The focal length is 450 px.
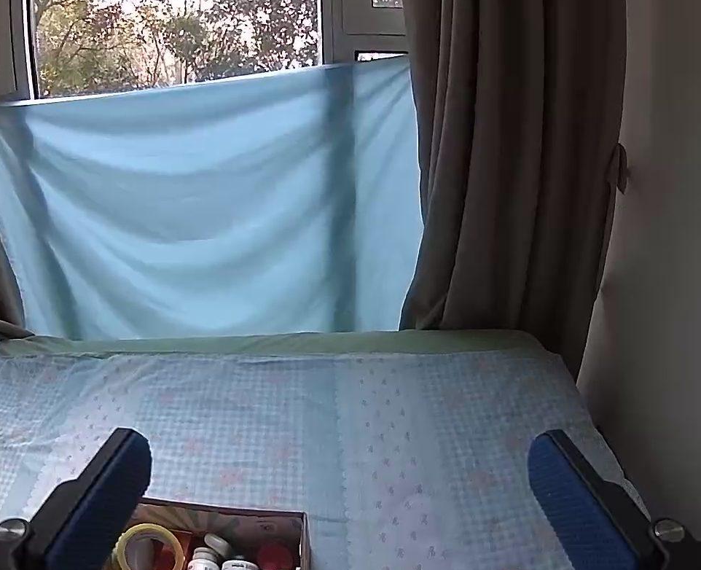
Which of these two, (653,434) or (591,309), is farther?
(591,309)

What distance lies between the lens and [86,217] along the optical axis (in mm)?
1076

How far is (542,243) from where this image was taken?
980 mm

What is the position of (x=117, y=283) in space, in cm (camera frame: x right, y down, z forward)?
(-66.3, -1.0, 115.8)

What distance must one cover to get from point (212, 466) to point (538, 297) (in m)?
0.828

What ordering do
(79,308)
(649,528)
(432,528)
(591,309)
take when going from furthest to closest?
(79,308)
(591,309)
(432,528)
(649,528)

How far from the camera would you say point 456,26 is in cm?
75.8

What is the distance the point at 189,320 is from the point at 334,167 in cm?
59.4

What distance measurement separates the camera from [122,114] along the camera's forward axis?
98.6 cm

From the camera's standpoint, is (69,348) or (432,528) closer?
(432,528)

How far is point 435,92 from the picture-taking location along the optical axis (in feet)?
2.848

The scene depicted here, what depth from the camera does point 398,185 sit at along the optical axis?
1.097 metres

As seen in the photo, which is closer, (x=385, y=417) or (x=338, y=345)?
(x=385, y=417)

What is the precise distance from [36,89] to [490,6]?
1.252 meters

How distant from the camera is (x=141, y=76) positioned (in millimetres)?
1038

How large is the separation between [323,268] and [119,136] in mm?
654

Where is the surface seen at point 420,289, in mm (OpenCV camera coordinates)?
(167, 11, 1057)

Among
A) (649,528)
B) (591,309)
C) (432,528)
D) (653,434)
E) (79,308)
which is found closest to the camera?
(649,528)

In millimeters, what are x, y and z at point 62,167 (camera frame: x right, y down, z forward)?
(-782, -331, 1011)

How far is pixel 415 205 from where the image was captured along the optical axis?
3.654 feet

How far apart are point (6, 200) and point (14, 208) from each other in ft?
0.130

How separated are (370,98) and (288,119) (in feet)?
0.671

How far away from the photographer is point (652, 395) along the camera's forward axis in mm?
755
